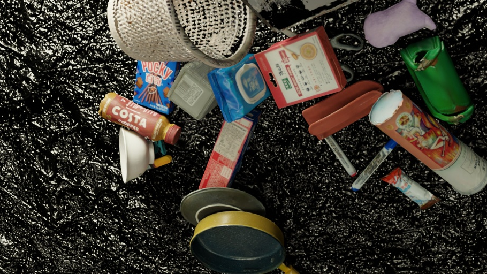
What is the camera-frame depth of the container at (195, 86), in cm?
91.8
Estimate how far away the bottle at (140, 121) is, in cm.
103.1
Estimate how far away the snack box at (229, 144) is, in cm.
98.5
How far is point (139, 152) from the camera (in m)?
1.02
